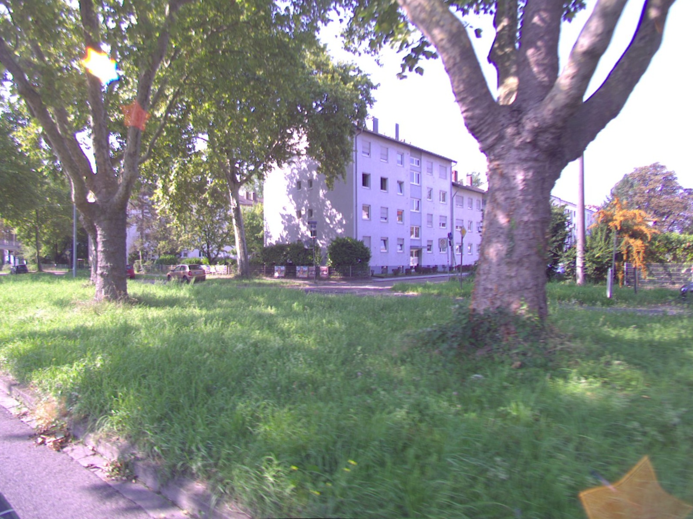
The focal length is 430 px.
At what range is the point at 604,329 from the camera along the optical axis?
20.4ft

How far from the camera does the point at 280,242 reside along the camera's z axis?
141 ft

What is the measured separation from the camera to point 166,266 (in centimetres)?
4766

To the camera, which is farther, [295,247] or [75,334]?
[295,247]

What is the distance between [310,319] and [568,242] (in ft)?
66.4

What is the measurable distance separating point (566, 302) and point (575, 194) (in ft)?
28.2

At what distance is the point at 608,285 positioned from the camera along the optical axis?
23.0m

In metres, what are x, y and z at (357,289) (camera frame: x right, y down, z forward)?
(0.63, 1.84, 26.98)

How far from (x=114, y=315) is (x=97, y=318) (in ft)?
1.14

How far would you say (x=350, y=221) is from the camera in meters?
37.3

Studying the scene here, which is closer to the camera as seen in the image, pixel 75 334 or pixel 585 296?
pixel 75 334

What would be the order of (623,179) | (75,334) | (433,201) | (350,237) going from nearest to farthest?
(75,334), (350,237), (433,201), (623,179)

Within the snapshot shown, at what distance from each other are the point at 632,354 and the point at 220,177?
3731cm

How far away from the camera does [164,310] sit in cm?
1057

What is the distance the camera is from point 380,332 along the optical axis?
727 cm

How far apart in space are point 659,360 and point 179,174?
3316 centimetres

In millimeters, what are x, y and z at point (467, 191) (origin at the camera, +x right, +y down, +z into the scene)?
(14700, -8098, 54432)

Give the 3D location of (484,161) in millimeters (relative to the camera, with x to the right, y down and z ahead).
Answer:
(1578, -1094, 5122)

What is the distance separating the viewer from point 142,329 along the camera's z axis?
25.6 feet

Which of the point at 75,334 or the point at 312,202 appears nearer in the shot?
the point at 75,334

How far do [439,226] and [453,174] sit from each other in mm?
11816

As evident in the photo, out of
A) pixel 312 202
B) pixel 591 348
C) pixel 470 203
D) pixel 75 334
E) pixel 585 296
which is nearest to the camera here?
pixel 591 348

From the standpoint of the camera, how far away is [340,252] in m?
33.4
